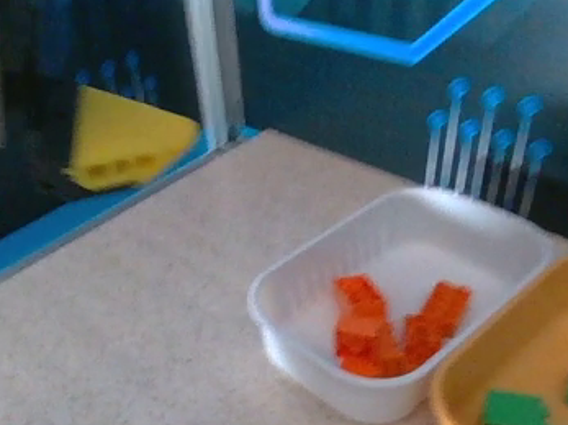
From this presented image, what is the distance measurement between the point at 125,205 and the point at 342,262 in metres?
0.32

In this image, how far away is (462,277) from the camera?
0.61 metres

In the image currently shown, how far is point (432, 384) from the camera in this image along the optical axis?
43.1 cm

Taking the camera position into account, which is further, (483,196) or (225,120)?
(225,120)

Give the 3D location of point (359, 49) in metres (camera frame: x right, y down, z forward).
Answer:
(0.082, -0.179, 0.742)

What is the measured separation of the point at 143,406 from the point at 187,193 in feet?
1.05

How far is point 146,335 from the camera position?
575 millimetres

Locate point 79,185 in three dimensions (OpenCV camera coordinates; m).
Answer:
(-0.093, -0.012, 0.287)

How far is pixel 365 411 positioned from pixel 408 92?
38.2 centimetres

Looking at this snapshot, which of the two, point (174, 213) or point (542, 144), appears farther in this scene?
point (174, 213)

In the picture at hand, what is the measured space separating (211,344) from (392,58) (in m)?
0.37

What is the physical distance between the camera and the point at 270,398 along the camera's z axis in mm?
509

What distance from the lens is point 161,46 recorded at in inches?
32.74

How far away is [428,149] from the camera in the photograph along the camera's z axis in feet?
2.41

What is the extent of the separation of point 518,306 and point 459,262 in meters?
0.13

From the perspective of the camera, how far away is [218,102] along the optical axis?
2.951 feet

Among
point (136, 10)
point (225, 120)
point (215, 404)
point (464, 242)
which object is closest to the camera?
point (215, 404)

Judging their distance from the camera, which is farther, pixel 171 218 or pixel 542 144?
pixel 171 218

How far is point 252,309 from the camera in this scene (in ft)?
1.65

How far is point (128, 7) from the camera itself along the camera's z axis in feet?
2.55

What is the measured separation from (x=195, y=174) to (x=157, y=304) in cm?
24.3

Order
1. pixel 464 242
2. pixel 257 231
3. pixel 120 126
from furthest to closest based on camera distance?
pixel 257 231 > pixel 464 242 > pixel 120 126

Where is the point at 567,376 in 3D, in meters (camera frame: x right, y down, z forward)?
(0.222, 0.130, 0.510)
